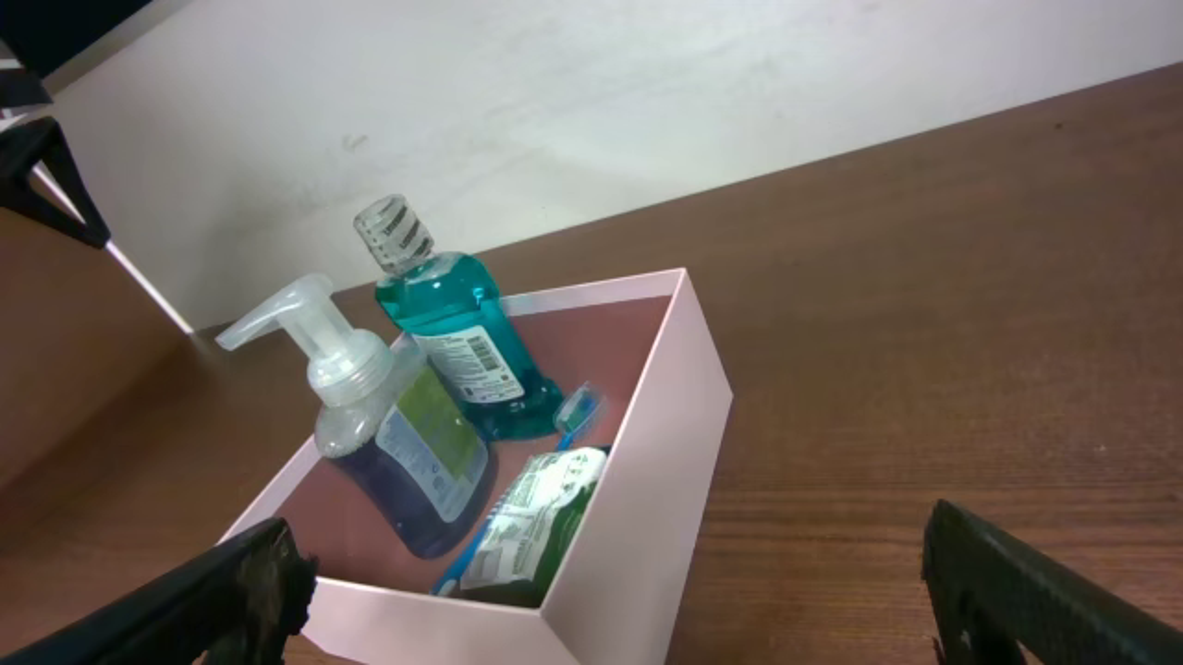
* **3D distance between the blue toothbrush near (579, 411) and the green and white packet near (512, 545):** 0.111 meters
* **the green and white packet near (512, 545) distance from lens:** 0.284 meters
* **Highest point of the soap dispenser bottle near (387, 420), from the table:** 0.165 meters
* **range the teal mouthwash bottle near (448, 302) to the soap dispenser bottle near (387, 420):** 0.072 meters
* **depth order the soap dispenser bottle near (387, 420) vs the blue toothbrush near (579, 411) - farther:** the blue toothbrush
